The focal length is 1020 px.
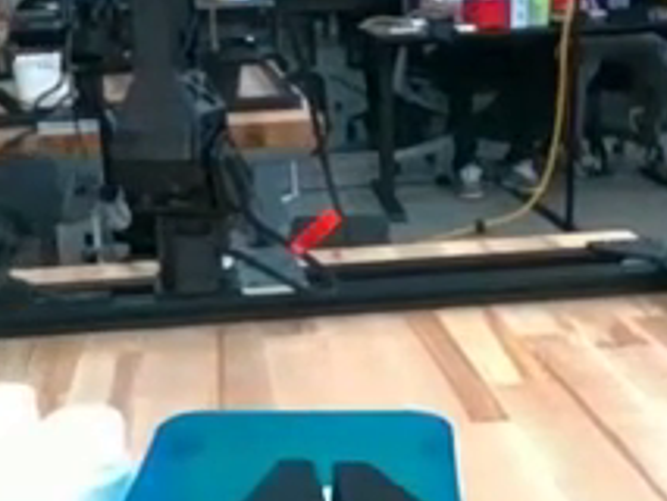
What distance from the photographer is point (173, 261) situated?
764mm

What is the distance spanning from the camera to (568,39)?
3.747 m

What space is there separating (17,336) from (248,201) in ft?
0.663

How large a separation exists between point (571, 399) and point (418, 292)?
0.646 ft

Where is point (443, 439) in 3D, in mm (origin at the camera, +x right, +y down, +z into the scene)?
(45, 80, 427)

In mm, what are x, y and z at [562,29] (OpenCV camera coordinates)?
(792, -766, 3740)

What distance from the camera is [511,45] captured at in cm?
391.5

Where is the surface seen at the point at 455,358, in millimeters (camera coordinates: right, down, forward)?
(80, 73, 688)

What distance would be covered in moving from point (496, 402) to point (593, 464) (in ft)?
0.304

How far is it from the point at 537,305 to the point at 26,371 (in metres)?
0.378

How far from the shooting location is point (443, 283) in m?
0.801

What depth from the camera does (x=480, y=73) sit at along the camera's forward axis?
157.18 inches

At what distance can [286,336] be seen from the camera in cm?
73.7

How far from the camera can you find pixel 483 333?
733 mm

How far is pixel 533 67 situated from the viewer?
3975 mm

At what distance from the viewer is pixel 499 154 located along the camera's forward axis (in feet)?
13.371
